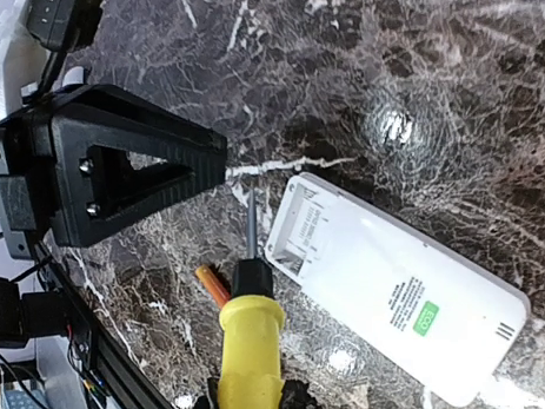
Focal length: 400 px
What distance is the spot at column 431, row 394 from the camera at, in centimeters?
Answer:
16.8
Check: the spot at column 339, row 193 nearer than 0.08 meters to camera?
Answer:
No.
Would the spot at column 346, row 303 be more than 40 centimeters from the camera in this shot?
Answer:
No.
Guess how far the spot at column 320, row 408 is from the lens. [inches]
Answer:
8.3
